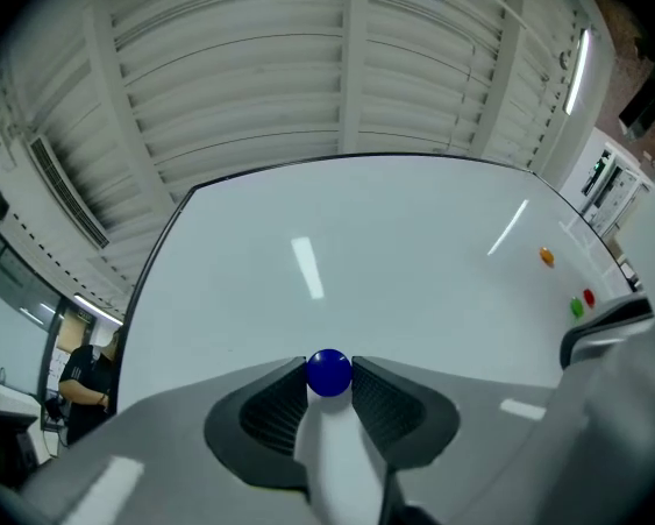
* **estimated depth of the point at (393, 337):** 131 mm
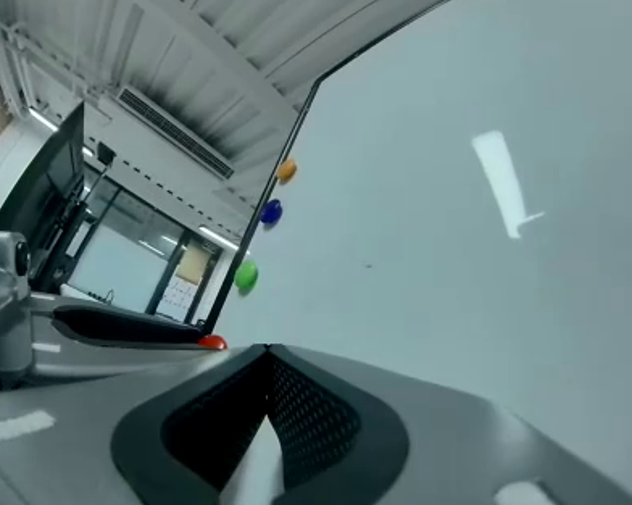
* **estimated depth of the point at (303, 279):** 167 mm
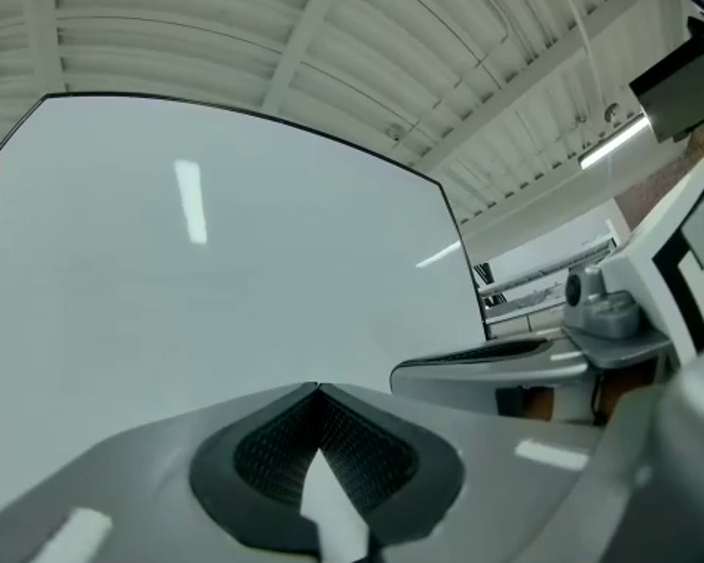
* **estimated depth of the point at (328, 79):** 1202 mm
